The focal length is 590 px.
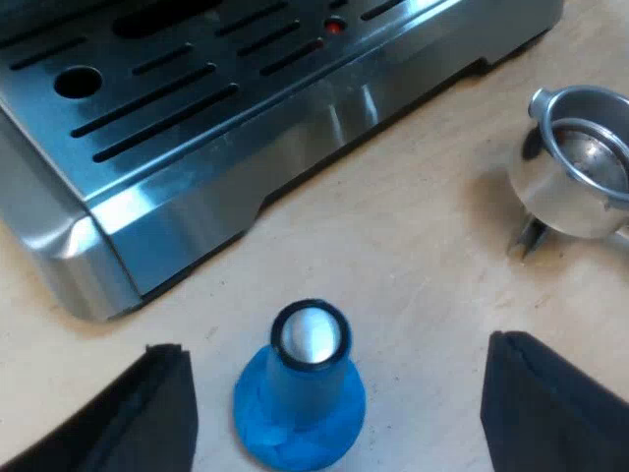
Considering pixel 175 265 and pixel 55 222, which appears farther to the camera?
pixel 175 265

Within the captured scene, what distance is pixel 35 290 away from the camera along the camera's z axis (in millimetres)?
255

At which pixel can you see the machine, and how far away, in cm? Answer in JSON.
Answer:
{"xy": [197, 147], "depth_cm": 23.4}

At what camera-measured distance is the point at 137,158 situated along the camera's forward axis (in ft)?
0.74

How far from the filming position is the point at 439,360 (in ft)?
0.83

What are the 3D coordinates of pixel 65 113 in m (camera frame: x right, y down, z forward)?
(-0.100, -0.054, 0.235)

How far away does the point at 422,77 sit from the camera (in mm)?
297

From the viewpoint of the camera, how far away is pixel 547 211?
0.803ft

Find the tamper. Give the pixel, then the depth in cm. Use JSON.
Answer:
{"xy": [300, 408], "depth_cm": 19.6}

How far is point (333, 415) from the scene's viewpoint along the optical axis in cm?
21.6

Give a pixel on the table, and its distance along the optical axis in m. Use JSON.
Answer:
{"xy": [423, 265], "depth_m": 0.279}

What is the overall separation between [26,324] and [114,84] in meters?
0.10

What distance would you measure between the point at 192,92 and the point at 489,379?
0.597 feet

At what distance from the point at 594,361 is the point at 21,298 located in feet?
0.81

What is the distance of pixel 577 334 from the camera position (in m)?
0.27

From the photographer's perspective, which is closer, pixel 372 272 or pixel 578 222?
pixel 578 222

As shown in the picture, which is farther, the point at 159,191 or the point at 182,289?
the point at 182,289

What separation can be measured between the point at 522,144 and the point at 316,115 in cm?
8.8

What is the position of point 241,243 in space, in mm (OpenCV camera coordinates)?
(-38, -4, 277)

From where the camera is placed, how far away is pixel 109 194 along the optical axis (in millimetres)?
217
